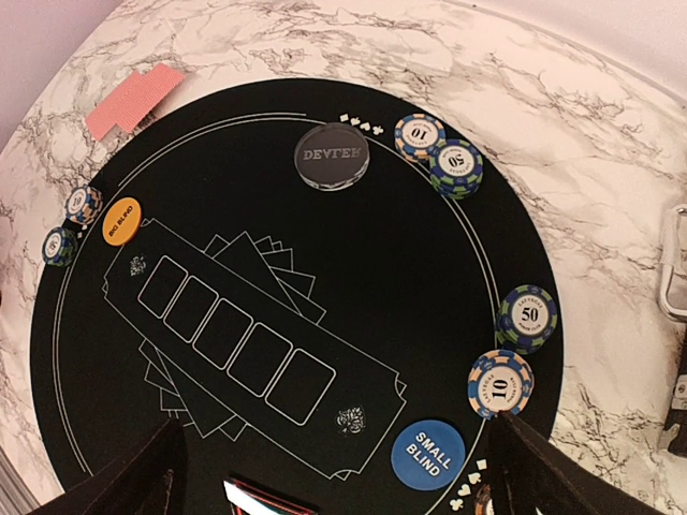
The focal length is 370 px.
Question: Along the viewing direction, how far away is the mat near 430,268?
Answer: About 253 mm from the camera.

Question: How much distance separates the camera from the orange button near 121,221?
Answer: It's 310 mm away.

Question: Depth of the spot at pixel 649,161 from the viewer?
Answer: That's 248 mm.

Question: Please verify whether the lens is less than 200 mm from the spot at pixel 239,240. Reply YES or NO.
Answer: NO

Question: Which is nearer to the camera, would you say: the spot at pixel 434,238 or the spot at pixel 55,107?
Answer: Pretty sure it's the spot at pixel 434,238.

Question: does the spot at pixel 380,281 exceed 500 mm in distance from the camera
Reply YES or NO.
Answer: NO

